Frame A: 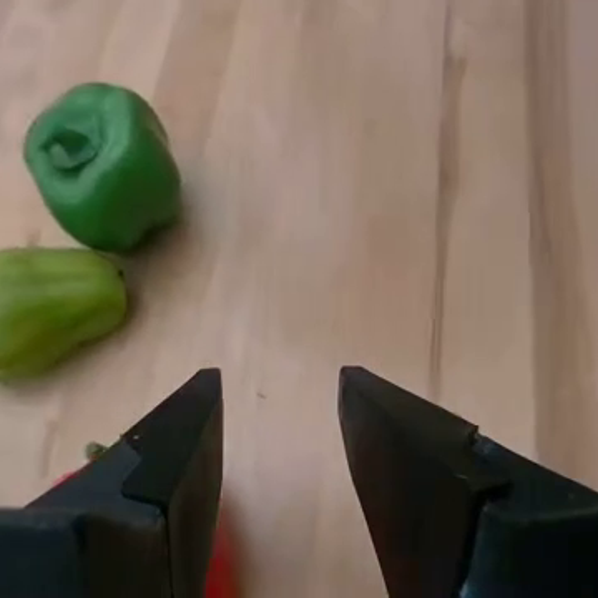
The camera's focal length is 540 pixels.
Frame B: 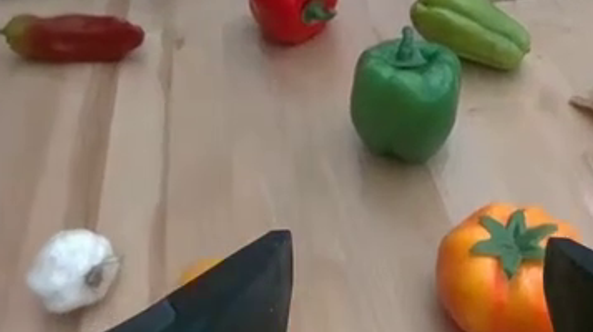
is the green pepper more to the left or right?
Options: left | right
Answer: right
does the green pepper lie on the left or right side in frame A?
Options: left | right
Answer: left
